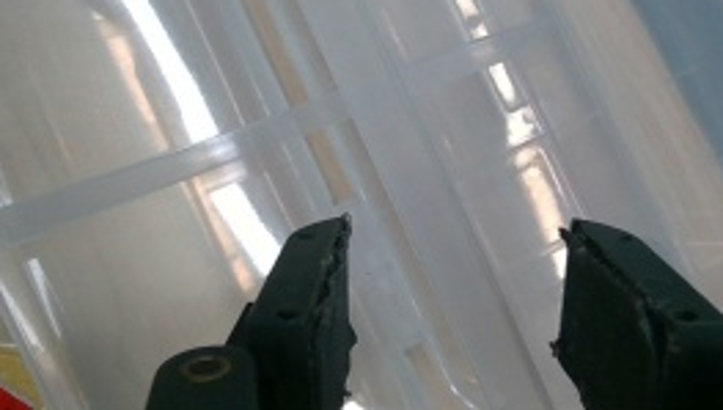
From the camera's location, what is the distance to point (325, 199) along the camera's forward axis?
311mm

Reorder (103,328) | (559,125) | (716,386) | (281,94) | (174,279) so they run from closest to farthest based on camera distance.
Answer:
(716,386), (103,328), (174,279), (281,94), (559,125)

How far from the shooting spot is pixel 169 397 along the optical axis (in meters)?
0.066

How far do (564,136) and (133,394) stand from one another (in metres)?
0.263

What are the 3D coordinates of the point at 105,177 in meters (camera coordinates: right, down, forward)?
(-0.115, -0.012, 0.281)

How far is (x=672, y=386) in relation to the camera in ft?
0.229

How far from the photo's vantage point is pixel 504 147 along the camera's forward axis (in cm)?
33.8

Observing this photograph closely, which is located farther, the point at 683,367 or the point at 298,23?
the point at 298,23

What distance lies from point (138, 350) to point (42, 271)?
52mm

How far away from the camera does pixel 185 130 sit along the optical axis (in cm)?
29.9

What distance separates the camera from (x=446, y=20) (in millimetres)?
342

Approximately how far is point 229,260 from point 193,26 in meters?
0.116

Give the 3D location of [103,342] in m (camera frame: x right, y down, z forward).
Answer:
(-0.108, 0.058, 0.257)

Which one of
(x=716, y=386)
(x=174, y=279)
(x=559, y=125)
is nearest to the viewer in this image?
(x=716, y=386)

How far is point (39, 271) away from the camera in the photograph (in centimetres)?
25.9

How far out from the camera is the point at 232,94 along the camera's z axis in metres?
0.306

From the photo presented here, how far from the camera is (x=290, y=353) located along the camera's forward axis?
0.075 meters

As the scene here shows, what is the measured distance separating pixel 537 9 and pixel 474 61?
57 mm

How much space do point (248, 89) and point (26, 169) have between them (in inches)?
4.15

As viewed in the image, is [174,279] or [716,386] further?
[174,279]

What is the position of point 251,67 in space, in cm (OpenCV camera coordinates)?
(-5.5, -6.9, 30.9)

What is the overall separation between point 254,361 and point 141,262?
225 mm
